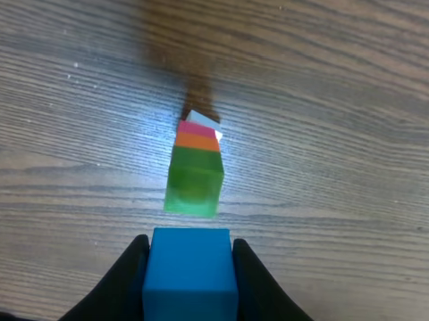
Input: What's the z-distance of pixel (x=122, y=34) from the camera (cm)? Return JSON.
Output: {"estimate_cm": 20.5}
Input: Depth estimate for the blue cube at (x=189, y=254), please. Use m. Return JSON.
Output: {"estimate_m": 0.085}
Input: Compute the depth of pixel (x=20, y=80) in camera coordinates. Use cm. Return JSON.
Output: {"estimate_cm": 21.0}
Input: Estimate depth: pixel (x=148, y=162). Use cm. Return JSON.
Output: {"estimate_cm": 24.3}
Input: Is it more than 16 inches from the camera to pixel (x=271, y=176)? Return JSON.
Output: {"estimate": false}
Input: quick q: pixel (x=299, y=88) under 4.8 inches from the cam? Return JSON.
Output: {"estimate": false}
